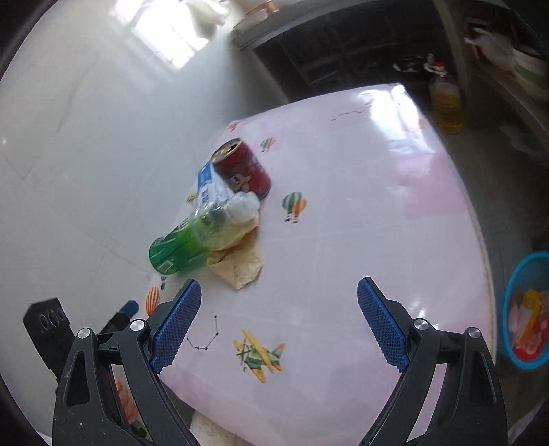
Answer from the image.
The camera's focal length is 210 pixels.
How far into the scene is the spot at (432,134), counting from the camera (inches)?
7.2 in.

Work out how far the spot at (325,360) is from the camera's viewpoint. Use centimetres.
13.4 cm.

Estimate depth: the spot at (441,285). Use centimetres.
11.4 cm.

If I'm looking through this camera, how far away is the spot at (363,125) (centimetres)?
26.6 cm.

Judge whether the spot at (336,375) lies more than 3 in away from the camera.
Yep.

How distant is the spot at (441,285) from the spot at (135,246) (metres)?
0.596 m.

